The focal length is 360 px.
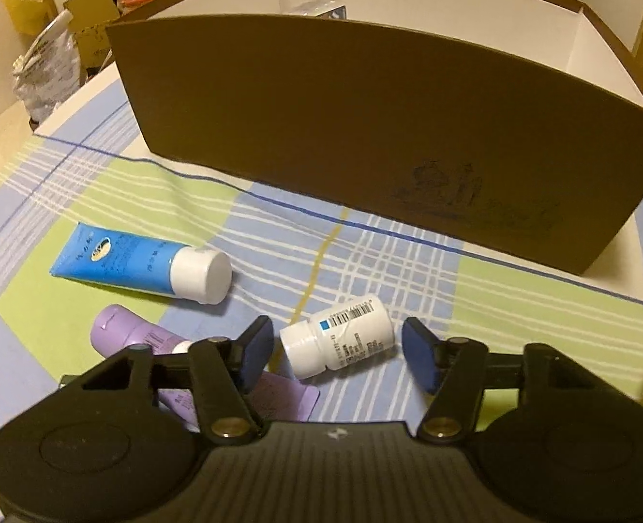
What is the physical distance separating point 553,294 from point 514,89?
12.0 cm

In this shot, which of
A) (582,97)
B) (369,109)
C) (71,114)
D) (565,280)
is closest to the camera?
(582,97)

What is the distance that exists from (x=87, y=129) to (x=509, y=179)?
1.260ft

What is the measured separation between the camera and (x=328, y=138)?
7.18 inches

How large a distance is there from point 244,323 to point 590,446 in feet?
0.524

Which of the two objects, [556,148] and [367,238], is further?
[367,238]

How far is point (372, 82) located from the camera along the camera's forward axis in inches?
5.73

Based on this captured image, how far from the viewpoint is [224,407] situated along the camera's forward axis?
0.070 m

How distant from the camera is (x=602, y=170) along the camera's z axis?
0.124 metres

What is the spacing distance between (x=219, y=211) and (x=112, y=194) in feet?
0.326

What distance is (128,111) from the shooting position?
0.315 meters

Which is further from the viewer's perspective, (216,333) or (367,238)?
(367,238)

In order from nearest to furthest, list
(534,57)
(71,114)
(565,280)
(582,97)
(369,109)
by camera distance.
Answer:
(582,97)
(369,109)
(565,280)
(534,57)
(71,114)

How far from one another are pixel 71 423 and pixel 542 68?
0.582 feet

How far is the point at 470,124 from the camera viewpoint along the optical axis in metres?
0.141

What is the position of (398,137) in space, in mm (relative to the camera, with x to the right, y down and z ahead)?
(37, -59, 164)

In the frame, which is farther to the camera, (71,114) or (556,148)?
(71,114)

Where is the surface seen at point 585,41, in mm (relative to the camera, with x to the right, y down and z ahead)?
(234, -191, 210)

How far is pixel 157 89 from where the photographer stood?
0.661ft

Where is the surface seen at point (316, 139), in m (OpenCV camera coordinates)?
(-0.003, -0.065, 0.187)

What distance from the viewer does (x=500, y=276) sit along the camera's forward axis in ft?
0.611

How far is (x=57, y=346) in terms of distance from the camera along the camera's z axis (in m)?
0.170

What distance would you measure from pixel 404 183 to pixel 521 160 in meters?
0.064
